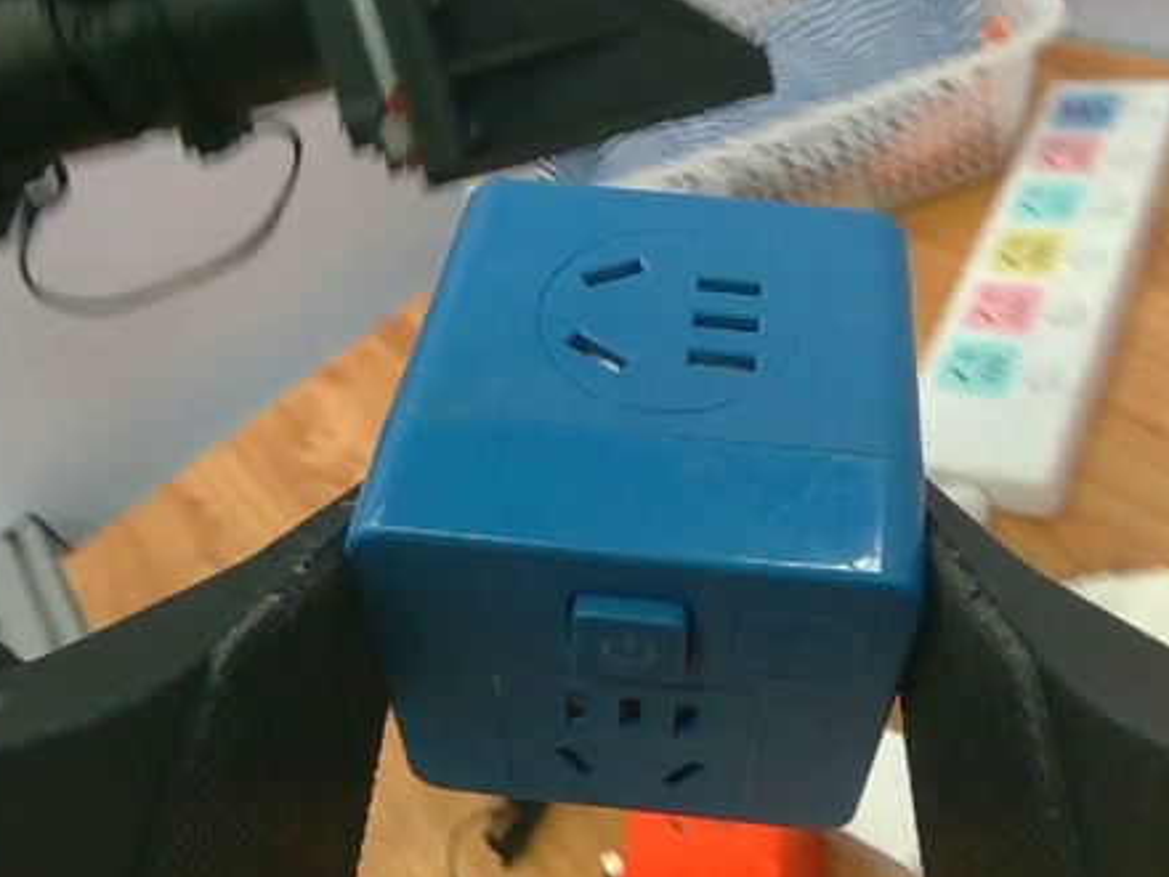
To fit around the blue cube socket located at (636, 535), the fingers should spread 5.6 centimeters.
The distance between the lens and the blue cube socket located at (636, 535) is 11.1 centimeters.
